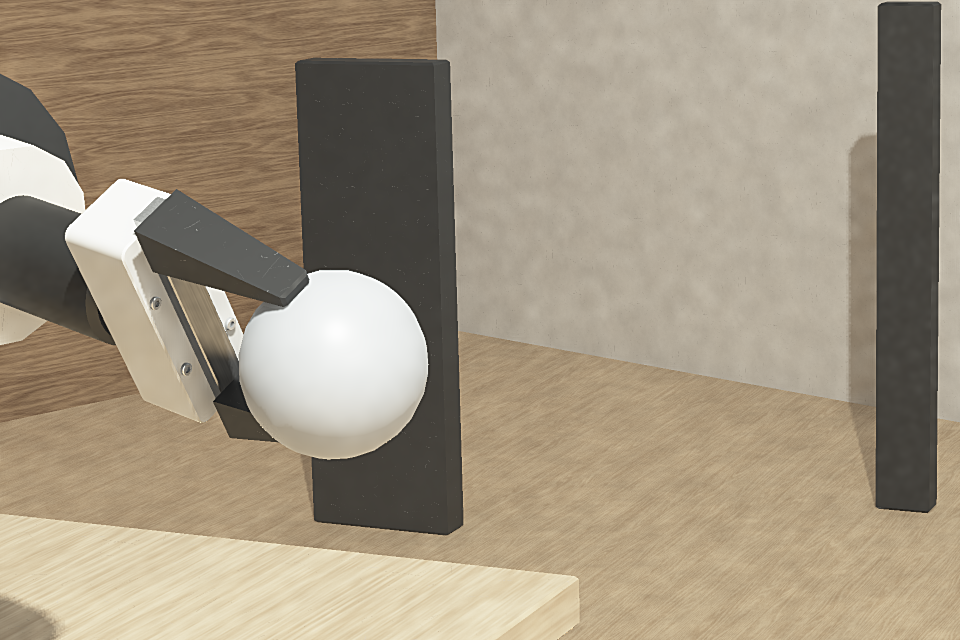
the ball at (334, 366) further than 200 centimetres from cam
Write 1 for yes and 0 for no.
0

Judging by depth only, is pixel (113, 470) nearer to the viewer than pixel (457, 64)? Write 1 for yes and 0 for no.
1

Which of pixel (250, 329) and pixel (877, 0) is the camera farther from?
Pixel (877, 0)

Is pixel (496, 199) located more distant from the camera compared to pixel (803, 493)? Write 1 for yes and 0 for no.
1

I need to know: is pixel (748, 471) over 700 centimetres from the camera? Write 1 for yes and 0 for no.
0

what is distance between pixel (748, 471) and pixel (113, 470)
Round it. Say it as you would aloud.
One hundred six centimetres

